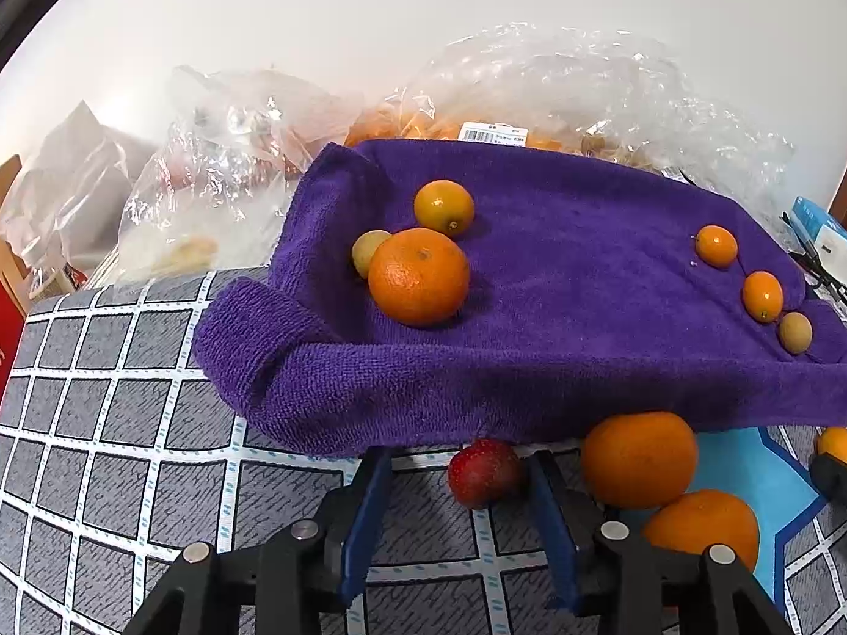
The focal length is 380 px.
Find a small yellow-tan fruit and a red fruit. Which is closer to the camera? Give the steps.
Small yellow-tan fruit: pixel (361, 252), depth ≈ 15.9 cm
Red fruit: pixel (487, 469), depth ≈ 10.7 cm
Comparison: 10.7 < 15.9
Answer: red fruit
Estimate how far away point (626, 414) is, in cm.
10.9
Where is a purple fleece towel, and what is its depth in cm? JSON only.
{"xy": [592, 312], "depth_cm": 17.2}
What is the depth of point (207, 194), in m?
0.196
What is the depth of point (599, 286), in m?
0.186
